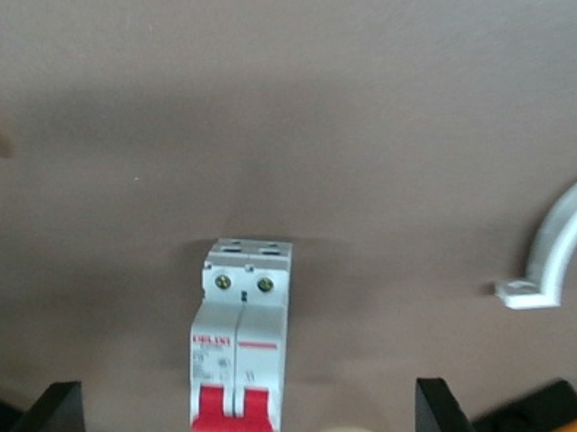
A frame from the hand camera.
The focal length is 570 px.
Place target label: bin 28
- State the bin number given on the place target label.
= The place target label gives bin 28.
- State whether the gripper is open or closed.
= The gripper is open.
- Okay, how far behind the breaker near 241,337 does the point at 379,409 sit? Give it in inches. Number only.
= 3.0
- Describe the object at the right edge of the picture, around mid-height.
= It is a curved white or light grey piece with a flat, squared-off end.
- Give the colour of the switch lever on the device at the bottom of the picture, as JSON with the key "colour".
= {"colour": "red"}
